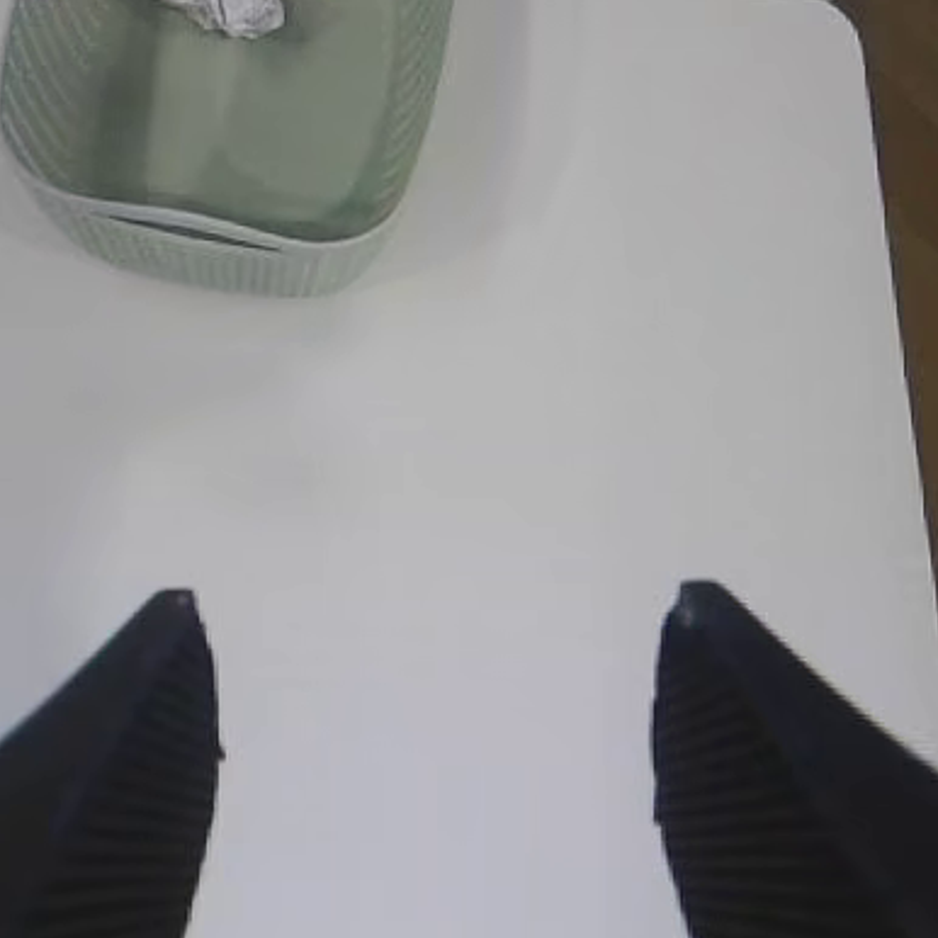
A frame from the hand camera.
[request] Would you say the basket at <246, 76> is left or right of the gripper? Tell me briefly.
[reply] Hmm, left.
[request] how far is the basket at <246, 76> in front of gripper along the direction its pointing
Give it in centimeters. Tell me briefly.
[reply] Estimated 44.3 centimeters.
